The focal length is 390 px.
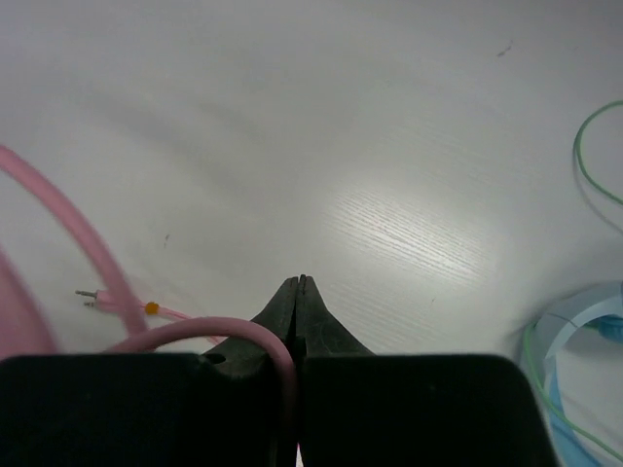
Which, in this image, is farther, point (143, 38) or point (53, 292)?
point (143, 38)

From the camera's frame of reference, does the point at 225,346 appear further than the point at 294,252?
No

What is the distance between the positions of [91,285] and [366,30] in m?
0.358

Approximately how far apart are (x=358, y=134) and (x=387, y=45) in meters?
0.102

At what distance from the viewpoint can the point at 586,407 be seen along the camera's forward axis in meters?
0.334

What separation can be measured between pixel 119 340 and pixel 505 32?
478 mm

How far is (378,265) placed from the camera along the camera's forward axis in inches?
13.78

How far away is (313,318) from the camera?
100 millimetres

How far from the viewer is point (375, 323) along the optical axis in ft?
1.121

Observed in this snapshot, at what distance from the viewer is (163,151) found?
0.358 m

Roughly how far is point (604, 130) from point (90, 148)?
50.0 centimetres

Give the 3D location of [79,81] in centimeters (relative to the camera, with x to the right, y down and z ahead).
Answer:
(-22.5, -14.9, 36.5)

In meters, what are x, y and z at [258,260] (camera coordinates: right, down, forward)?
(-0.049, 0.021, 0.346)

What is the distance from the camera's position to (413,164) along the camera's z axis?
0.367m

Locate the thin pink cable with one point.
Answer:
(250,330)

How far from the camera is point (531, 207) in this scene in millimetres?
365

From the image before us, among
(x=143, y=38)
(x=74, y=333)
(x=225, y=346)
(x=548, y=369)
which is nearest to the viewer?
(x=225, y=346)

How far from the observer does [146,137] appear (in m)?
0.360
